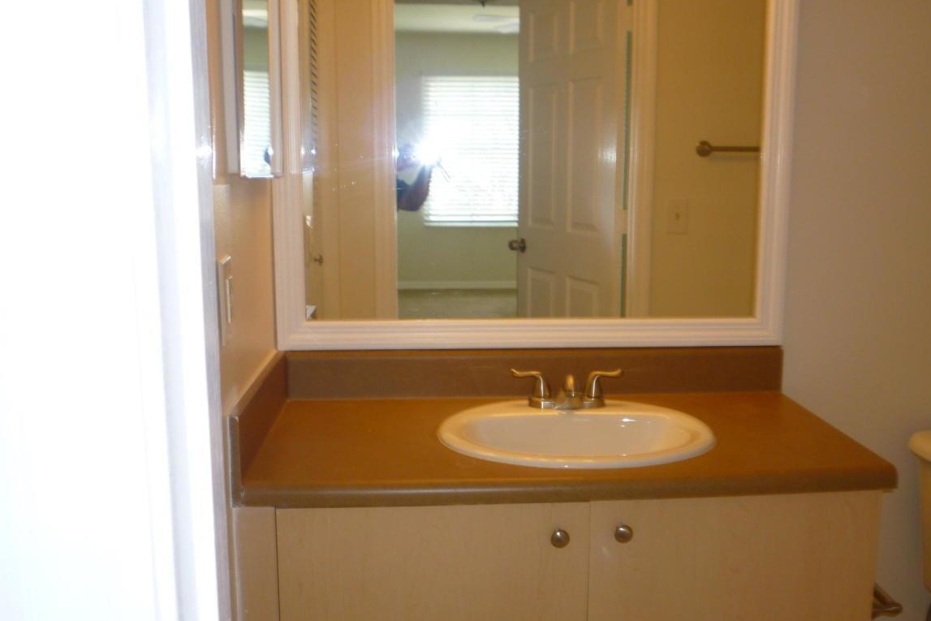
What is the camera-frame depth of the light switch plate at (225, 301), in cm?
137.6
